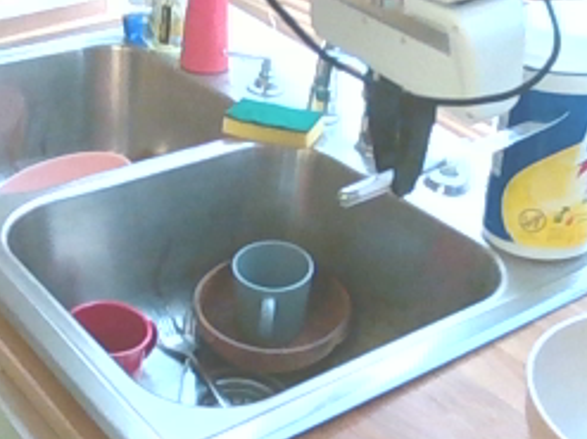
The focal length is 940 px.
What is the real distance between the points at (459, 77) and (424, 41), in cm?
4.1
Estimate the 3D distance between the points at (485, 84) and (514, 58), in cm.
2.4
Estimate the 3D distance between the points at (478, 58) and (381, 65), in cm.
10.5
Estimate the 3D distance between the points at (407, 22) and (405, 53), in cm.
2.0
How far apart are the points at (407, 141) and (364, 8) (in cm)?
9.9
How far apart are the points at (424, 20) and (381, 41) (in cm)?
5.2
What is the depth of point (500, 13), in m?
0.567
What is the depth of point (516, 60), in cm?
58.2
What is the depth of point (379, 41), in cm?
65.7
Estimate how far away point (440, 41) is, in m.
0.598
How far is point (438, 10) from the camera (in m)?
0.571
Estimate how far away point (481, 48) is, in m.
0.568
